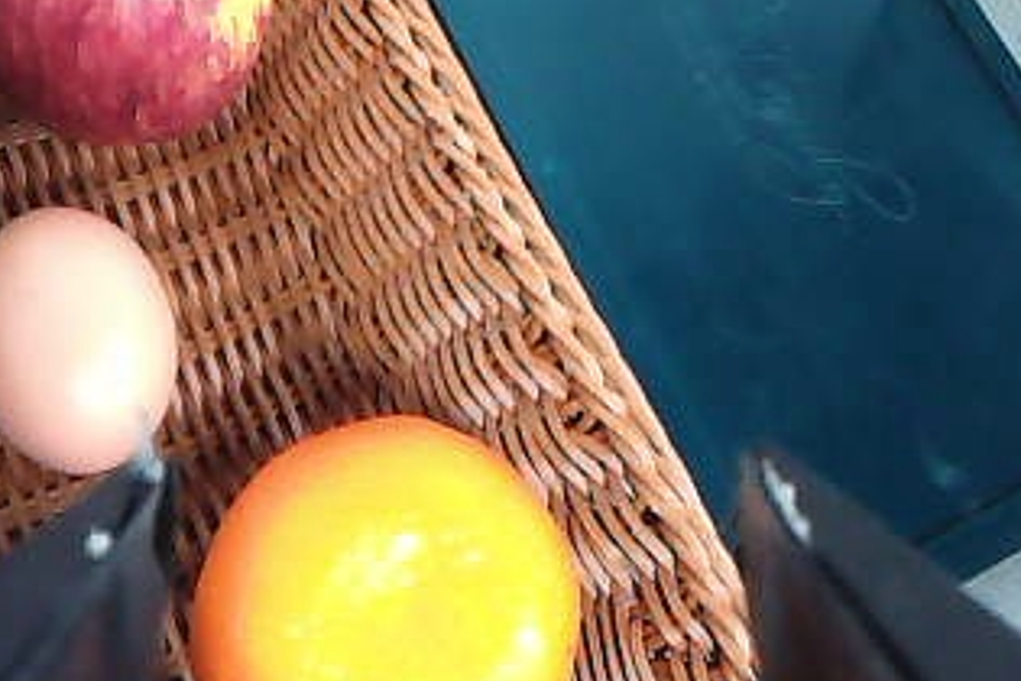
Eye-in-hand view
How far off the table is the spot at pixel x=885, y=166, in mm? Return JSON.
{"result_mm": 0}
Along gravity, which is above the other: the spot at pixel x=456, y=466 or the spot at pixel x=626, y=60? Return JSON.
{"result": "spot at pixel x=456, y=466"}
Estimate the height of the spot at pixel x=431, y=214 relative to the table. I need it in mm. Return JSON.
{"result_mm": 47}
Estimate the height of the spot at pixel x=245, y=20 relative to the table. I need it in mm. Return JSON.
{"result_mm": 61}
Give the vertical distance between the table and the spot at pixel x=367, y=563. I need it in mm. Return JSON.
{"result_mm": 69}
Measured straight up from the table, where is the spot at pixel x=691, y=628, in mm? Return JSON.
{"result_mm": 59}
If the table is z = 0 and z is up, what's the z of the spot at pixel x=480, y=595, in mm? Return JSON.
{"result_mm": 71}
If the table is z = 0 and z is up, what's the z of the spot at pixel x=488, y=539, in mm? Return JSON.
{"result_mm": 71}
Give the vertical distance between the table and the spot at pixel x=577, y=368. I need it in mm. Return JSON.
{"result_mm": 62}
